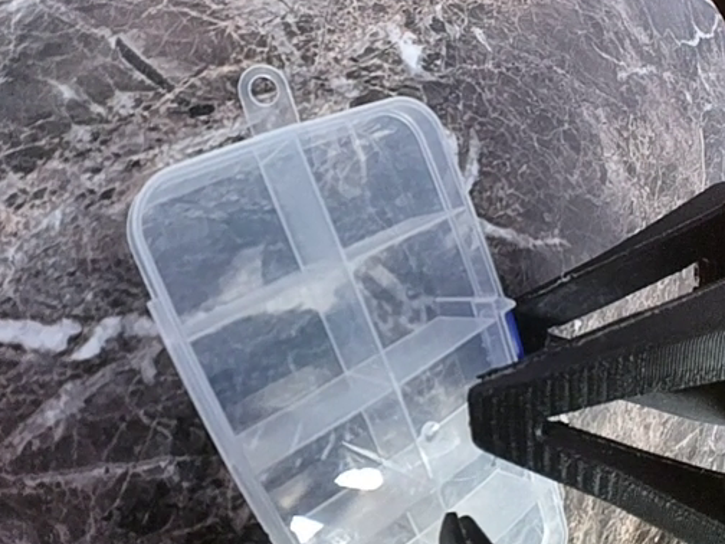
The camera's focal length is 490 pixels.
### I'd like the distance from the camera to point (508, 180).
approximately 138 millimetres

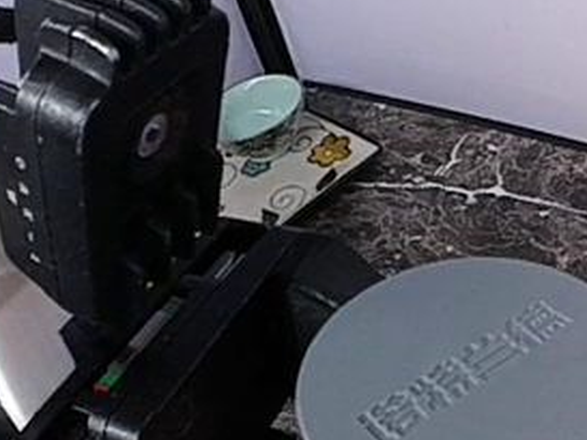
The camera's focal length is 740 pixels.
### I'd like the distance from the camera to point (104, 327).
approximately 120 millimetres

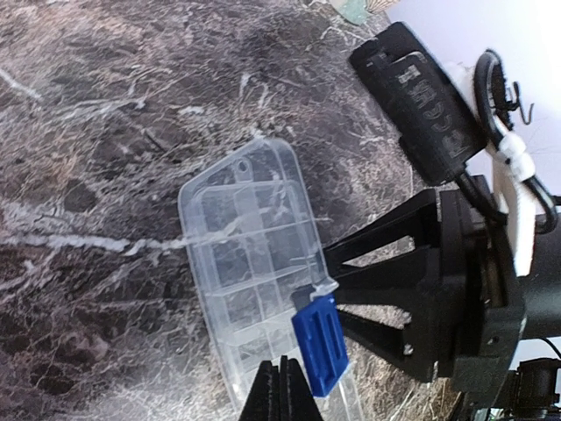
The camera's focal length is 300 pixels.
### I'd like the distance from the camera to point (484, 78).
approximately 63 millimetres

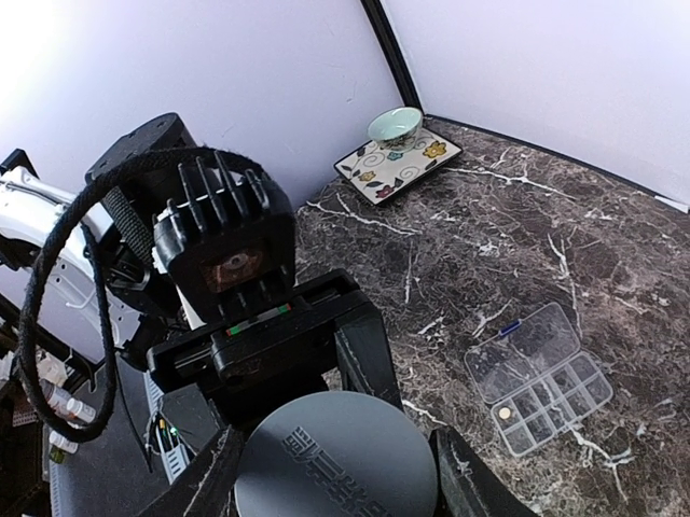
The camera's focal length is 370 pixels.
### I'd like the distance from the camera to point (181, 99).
approximately 606 millimetres

